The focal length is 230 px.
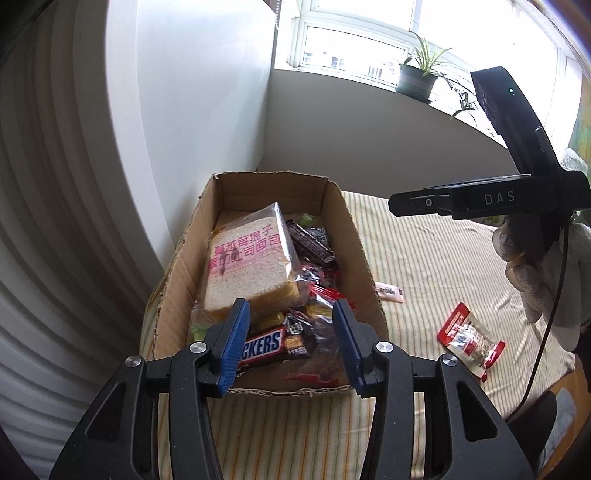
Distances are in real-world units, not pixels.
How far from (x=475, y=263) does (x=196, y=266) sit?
0.438 meters

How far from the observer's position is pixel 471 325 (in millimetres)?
218

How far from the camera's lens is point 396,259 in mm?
292

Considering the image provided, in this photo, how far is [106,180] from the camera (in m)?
0.129

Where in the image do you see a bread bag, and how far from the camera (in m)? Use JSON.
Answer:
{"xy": [248, 268], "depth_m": 0.188}

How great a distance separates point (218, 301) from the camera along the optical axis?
175 mm

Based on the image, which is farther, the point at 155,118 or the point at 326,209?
the point at 326,209

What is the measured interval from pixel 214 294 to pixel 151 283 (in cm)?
11.5

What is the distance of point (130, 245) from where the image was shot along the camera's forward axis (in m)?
0.186

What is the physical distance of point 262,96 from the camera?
1.770 feet

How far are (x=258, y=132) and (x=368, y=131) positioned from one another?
0.371 meters

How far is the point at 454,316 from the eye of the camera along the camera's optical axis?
8.95 inches

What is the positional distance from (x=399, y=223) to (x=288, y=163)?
0.547m

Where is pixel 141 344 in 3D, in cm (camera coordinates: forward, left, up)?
(17.0, 14.6, -9.7)

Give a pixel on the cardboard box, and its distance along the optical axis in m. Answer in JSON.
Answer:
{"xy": [360, 255], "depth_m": 0.208}

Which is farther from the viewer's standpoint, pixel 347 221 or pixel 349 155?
pixel 349 155

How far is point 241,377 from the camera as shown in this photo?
6.48 inches

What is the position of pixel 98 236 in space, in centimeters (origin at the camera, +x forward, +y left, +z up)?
(18.3, 21.2, 0.9)

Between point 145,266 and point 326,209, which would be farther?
point 326,209
